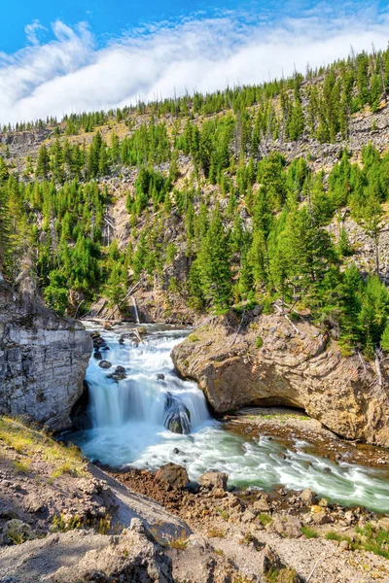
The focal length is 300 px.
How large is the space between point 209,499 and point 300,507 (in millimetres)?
4985

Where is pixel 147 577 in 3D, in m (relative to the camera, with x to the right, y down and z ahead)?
(-0.79, 4.79, 5.02)

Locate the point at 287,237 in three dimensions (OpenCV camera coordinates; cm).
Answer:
(1007, -585, 3256)

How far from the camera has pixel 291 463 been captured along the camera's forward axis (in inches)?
826

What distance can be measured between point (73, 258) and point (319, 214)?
55860mm

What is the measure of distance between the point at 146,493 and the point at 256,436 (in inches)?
430

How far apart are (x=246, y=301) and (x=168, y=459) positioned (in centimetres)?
1915

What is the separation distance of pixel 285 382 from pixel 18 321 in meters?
22.9

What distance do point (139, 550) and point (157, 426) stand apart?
2207 centimetres

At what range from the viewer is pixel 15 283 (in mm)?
21844

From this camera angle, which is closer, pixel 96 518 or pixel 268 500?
pixel 96 518

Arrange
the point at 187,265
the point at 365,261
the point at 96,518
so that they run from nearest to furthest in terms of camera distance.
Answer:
the point at 96,518
the point at 365,261
the point at 187,265

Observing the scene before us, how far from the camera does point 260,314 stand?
1225 inches

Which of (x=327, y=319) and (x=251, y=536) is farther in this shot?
(x=327, y=319)

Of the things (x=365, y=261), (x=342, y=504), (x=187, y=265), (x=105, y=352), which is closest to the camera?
(x=342, y=504)

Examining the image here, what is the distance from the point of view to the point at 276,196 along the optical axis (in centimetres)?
6625

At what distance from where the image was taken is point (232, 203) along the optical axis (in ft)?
233

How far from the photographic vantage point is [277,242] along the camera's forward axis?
141 feet

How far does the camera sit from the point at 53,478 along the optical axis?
396 inches

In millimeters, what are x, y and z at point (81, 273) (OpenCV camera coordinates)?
(-26254, -4169, 69625)

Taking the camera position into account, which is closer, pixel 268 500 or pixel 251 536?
pixel 251 536

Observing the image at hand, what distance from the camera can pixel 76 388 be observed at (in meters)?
24.1

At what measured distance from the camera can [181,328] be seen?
169 feet
